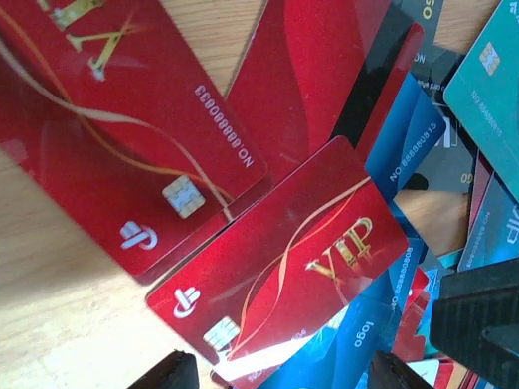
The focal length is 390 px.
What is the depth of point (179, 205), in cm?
11.6
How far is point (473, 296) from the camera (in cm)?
11.4
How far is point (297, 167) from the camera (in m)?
0.128
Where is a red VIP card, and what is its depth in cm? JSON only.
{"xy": [259, 291], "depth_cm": 13.4}
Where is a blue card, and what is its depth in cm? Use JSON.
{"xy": [415, 124], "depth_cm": 14.3}
